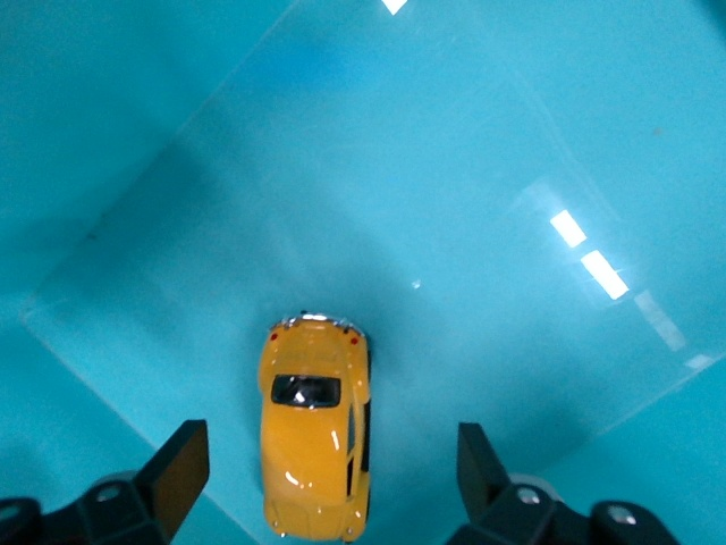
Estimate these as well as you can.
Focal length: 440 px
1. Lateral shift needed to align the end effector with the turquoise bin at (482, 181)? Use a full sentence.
To line the gripper up with the turquoise bin at (482, 181), it needs to move 0.057 metres right.
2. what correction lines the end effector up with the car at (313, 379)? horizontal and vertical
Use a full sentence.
In the plane at right angles to the fingers, the tool must move to align with the car at (313, 379) by 0.009 metres left and 0.020 metres up.
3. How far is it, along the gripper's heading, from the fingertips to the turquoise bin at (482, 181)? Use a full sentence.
The turquoise bin at (482, 181) lies ahead of the gripper tips, along the gripper axis, by 0.019 metres.
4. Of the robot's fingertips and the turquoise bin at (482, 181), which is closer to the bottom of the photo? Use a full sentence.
The robot's fingertips are closer to the bottom edge than the turquoise bin at (482, 181).
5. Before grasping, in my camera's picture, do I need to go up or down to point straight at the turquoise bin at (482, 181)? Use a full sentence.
Pointing the TCP at the turquoise bin at (482, 181) means moving it in the image up.
